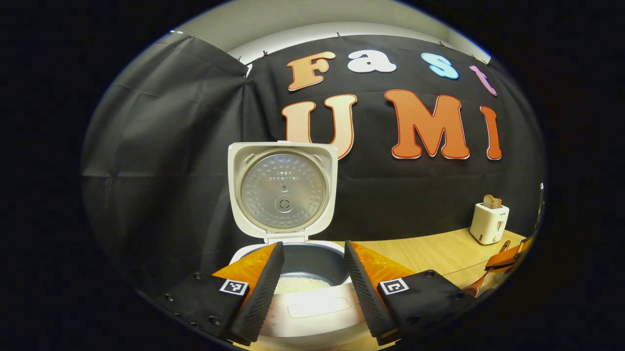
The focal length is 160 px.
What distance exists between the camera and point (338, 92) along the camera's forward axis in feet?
1.86

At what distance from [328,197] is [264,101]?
770 mm

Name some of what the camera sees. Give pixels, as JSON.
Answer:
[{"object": "rice cooker", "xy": [302, 302]}]

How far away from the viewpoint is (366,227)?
58.3cm

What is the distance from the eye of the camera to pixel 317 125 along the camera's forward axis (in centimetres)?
60.8

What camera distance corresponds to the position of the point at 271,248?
136 mm

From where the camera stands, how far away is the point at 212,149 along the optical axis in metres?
0.62

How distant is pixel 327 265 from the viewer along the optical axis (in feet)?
0.91

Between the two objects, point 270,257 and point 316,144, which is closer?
point 270,257

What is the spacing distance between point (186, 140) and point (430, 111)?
1.01 meters

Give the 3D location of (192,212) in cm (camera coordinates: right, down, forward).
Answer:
(-48.5, 15.9, 48.7)

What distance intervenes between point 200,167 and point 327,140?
0.56 metres

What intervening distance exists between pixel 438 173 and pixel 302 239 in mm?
559

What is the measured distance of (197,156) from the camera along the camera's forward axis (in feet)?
1.79

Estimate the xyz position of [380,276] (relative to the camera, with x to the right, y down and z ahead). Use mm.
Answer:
(46, 75, 78)

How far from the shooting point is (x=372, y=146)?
1.723 ft

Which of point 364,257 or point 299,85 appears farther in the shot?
point 299,85

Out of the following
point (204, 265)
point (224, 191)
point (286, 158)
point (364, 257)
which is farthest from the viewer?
point (224, 191)
